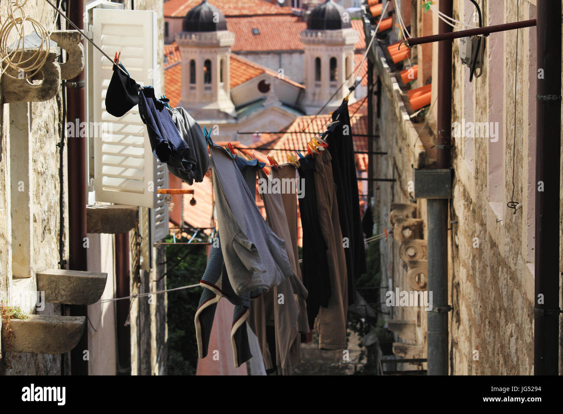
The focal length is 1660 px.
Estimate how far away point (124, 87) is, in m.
8.352
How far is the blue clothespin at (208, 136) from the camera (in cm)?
937.5
